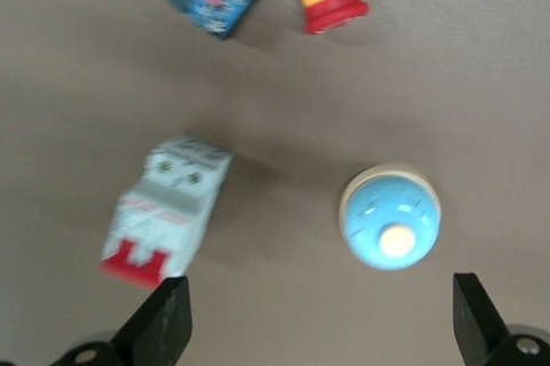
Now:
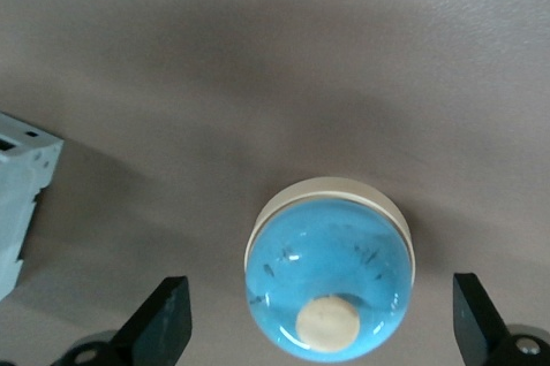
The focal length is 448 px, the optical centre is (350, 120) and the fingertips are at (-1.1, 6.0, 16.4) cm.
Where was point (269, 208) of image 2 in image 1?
[355, 183]
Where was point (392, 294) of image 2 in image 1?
[429, 223]
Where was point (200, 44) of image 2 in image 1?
[311, 93]
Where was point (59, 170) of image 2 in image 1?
[229, 171]
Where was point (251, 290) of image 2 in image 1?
[350, 228]
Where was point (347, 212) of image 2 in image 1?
[402, 181]
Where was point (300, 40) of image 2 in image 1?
[367, 88]
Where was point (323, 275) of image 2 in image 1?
[392, 214]
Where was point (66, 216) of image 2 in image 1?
[232, 198]
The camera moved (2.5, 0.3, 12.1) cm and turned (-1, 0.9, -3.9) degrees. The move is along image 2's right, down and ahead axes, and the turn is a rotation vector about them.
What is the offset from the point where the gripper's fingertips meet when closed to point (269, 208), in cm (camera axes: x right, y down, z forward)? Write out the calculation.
Same point in image 1: (355, 183)
Lens distortion: small
With the camera's turn undone = (355, 183) rotated by (1, -0.9, 3.9) degrees = (344, 175)
Shift in x = 344 - 269 = 75 px
Pixels from centre = 344 - 350 = -6 px
Depth = (focal length * move right - pixels from centre * move ahead) / shift = (448 * 2.5 - (-6) * 12.1) / 75 = (1120 - (-72.6)) / 75 = 1192.6 / 75 = 15.9 cm
Right of the camera = (x - centre x) * depth / focal length = (269 - 350) * 15.9 / 448 = -2.9 cm
Down from the camera = (y - centre y) * depth / focal length = (208 - 120) * 15.9 / 448 = 3.1 cm
Offset = (right, down, depth) - fingertips = (-2.9, 3.1, 15.9) - (-1.1, 6.0, 16.4) = (-1.8, -2.9, -0.5) cm
Would closing now pinch that exact spot? no
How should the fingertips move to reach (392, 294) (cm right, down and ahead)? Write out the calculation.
Same point in image 1: (429, 223)
Lens distortion: small
With the camera's turn undone = (429, 223) rotated by (1, -0.9, 3.9) degrees = (415, 219)
Shift in y = 219 - 294 = -75 px
Pixels from centre = 219 - 120 = 99 px
Depth = (focal length * move down - pixels from centre * move ahead) / shift = (448 * 0.3 - 99 * 12.1) / (-75) = (134.4 - 1197.9) / (-75) = -1063.5 / (-75) = 14.2 cm
Right of the camera = (x - centre x) * depth / focal length = (392 - 350) * 14.2 / 448 = 1.3 cm
Down from the camera = (y - centre y) * depth / focal length = (294 - 120) * 14.2 / 448 = 5.5 cm
Offset = (right, down, depth) - fingertips = (1.3, 5.5, 14.2) - (-1.1, 6.0, 16.4) = (2.4, -0.5, -2.2) cm
Would closing now pinch that exact spot? maybe
